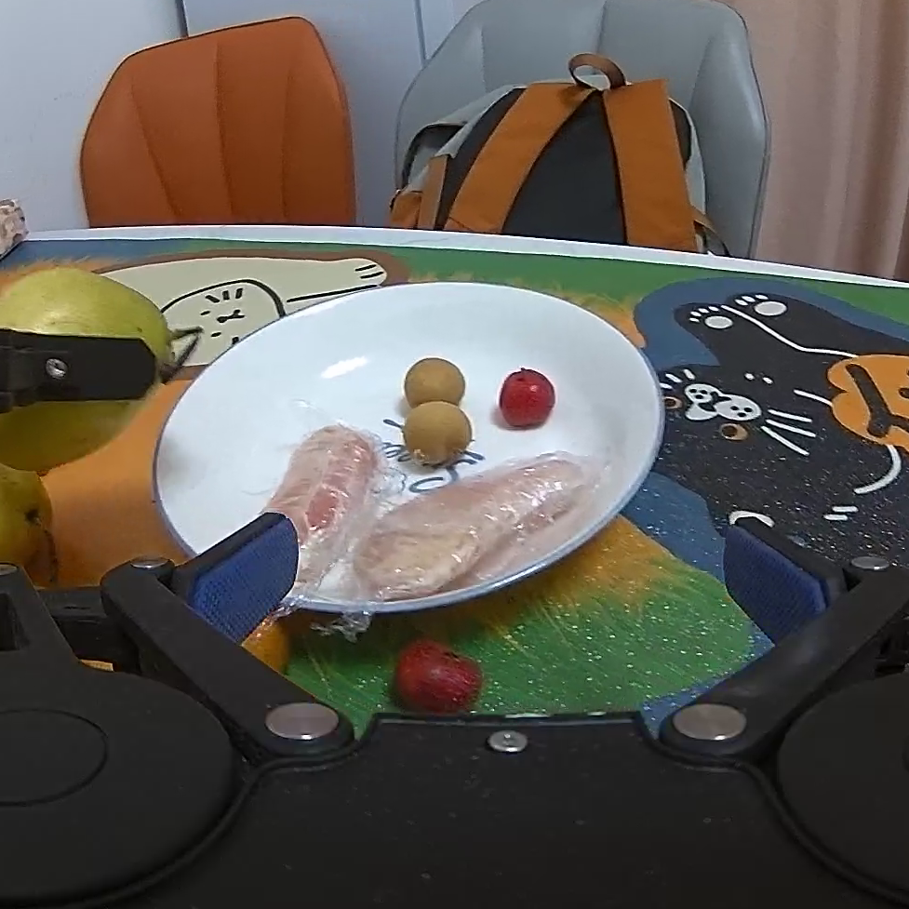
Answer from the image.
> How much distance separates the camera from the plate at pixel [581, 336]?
32.1 centimeters.
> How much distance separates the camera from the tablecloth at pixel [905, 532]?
24.3 centimeters.
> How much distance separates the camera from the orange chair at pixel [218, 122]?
106.5 centimeters.
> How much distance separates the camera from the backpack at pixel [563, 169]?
71.8 centimeters.
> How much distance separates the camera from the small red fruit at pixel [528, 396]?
30.3 centimeters.
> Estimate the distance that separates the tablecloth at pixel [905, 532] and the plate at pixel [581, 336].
17.0 centimeters.
